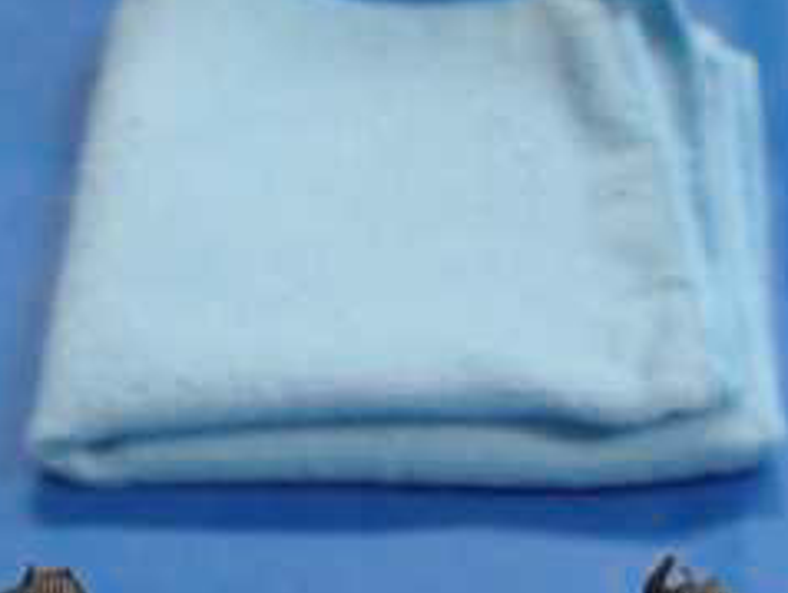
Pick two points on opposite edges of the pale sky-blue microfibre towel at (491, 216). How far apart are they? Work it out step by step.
Physical size ~ 15.3 cm
Opposite edges: (66, 240), (763, 201)
Size in pixels = sqrt((763 - 66)**2 + (240 - 201)**2) = 698 px
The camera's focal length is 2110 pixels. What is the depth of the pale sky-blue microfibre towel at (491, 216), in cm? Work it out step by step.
Depth = focal length * physical size / size in pixels = 2110 * 15.3 / 698 = 46.3 cm
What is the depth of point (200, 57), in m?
0.487
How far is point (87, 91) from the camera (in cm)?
50.7
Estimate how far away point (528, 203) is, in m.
0.455
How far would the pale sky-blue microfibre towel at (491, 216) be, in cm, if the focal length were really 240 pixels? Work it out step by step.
Depth = focal length * physical size / size in pixels = 240 * 15.3 / 698 = 5.3 cm
